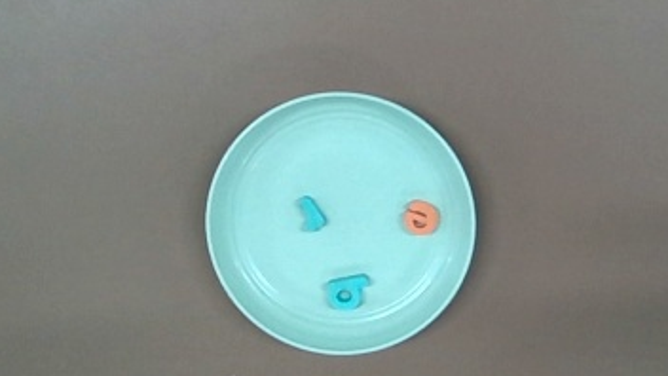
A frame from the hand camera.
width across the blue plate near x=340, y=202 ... 20 cm
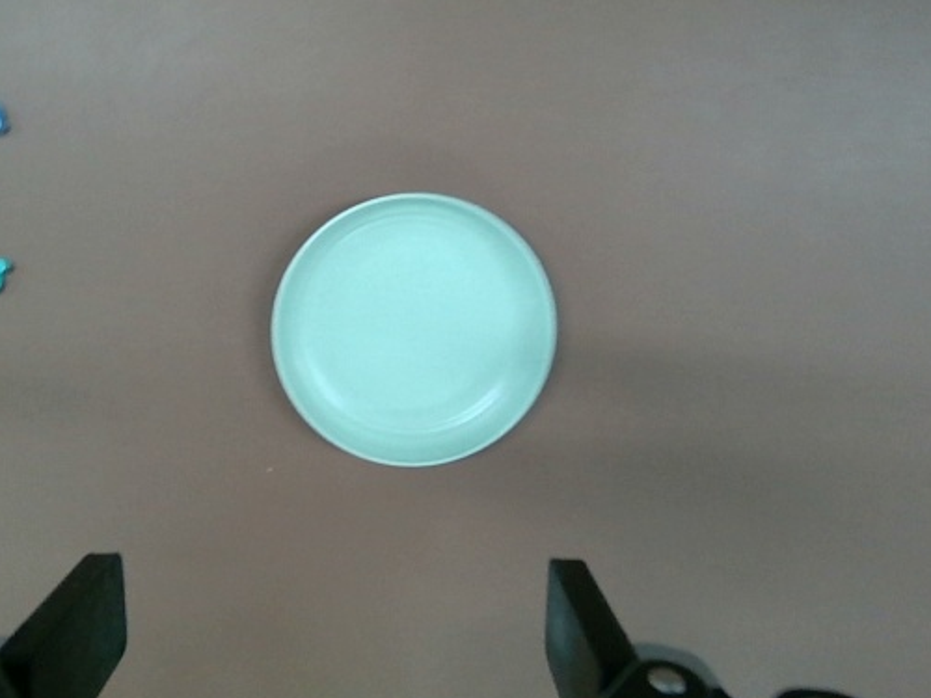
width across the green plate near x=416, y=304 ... 20 cm
